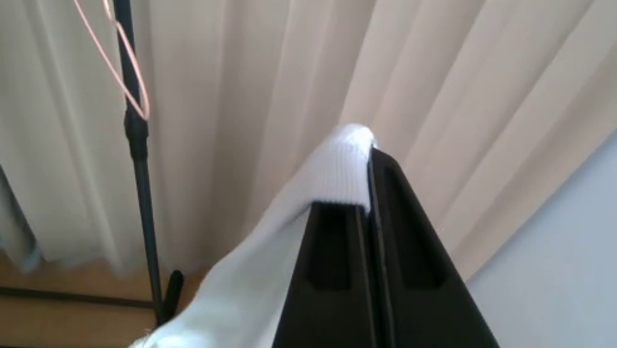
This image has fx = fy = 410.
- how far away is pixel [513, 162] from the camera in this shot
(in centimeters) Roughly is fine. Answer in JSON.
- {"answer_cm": 98}
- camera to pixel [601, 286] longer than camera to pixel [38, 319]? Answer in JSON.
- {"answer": false}
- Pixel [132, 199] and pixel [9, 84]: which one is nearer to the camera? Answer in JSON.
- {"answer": "pixel [9, 84]"}
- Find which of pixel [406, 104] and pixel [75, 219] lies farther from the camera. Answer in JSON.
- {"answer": "pixel [75, 219]"}
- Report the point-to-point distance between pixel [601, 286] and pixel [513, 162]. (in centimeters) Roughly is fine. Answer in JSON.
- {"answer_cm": 33}
